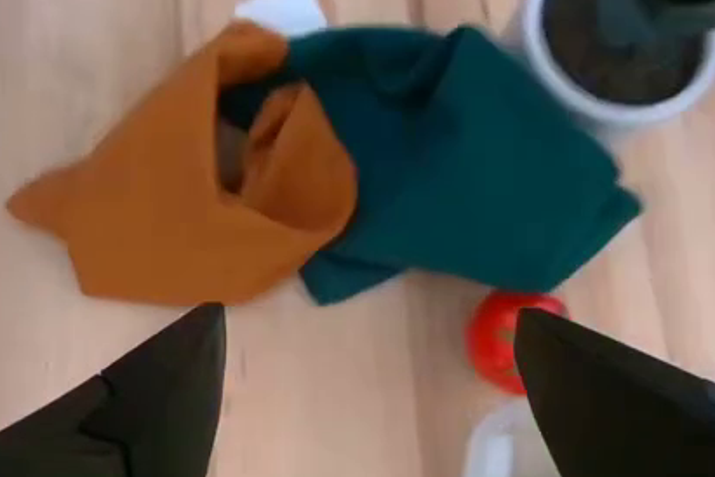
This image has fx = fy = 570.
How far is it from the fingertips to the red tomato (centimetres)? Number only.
18.7
